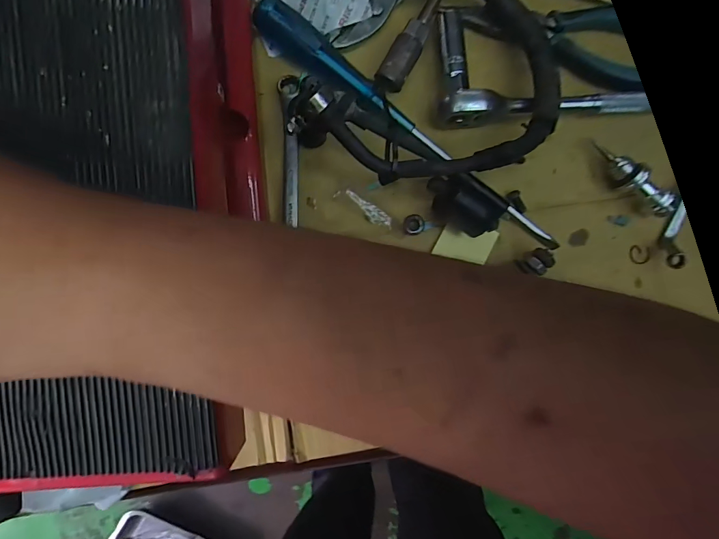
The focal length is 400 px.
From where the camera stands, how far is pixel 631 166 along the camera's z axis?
1.045ft

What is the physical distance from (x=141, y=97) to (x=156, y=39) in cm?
2.3

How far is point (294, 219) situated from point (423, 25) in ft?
0.581

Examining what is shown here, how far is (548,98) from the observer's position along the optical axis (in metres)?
0.304

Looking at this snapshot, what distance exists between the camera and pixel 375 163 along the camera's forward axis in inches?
10.17

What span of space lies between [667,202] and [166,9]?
35.6 centimetres

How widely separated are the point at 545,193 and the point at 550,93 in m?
0.080

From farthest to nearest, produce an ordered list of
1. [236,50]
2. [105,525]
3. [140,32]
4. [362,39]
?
[105,525], [362,39], [236,50], [140,32]

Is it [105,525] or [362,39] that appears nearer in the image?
[362,39]

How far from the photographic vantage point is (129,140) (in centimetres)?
15.6

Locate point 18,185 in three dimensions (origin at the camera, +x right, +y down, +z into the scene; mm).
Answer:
(-97, -24, 113)

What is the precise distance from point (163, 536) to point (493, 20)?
4.065ft

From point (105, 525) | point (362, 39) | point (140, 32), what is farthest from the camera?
point (105, 525)

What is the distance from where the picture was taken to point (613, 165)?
326mm

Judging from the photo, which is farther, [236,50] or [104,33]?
[236,50]

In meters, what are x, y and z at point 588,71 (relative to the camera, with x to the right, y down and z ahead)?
(0.183, -0.158, 0.321)

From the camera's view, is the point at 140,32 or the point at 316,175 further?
the point at 316,175

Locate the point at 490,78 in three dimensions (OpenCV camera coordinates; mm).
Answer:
(110, -161, 337)

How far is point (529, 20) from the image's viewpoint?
0.300m

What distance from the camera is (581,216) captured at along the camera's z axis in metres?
0.332

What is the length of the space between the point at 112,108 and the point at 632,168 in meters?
0.353

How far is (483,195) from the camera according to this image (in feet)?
0.957

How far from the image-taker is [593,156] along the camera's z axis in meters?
0.328
